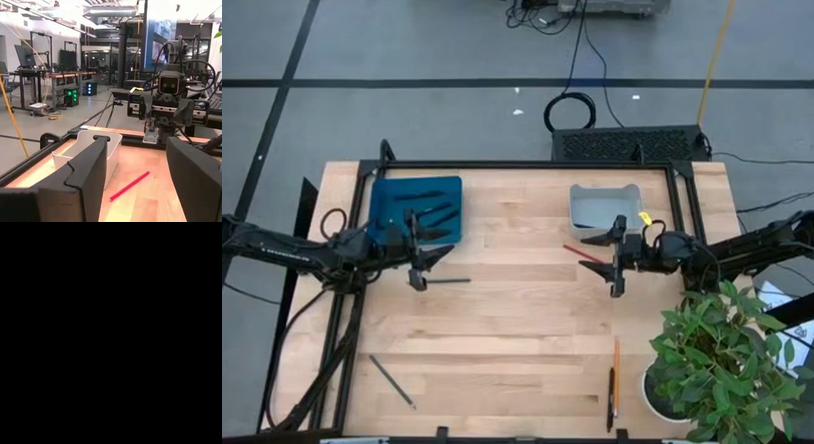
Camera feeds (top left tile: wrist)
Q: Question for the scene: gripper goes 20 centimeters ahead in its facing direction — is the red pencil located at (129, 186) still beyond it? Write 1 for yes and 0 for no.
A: 1
